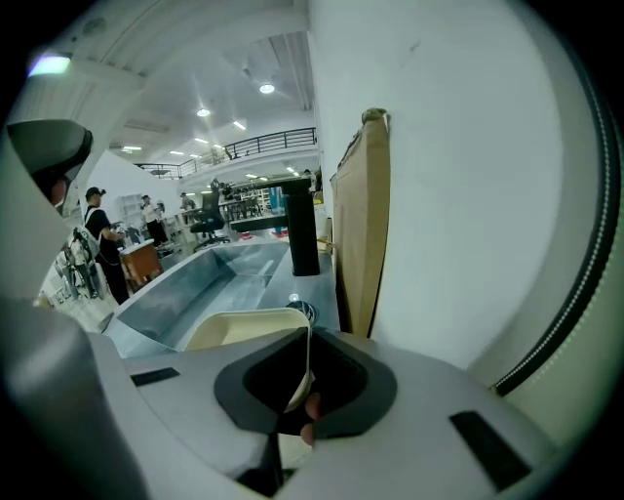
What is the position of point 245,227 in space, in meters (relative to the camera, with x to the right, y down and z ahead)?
(-0.118, -0.042, 0.244)

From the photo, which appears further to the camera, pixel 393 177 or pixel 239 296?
pixel 239 296

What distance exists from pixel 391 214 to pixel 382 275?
0.05 meters

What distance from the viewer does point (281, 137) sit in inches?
186.15

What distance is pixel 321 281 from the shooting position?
0.25 meters

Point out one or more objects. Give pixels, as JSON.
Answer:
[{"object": "dish", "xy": [249, 327]}]

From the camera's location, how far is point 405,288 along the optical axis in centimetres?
7.8

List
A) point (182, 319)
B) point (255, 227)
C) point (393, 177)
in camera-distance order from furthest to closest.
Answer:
point (182, 319) → point (255, 227) → point (393, 177)

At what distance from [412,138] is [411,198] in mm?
32

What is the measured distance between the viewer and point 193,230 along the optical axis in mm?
2057

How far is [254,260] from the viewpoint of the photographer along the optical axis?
1.725ft

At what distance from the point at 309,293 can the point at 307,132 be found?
6.53 m

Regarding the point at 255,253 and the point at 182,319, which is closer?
the point at 182,319

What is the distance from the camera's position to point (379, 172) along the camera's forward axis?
0.09 metres

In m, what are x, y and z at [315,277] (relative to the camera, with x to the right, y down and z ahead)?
(0.007, 0.050, 0.268)

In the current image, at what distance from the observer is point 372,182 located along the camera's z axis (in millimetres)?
91

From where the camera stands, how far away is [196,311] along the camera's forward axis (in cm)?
35.4

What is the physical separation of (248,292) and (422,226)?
1.596ft
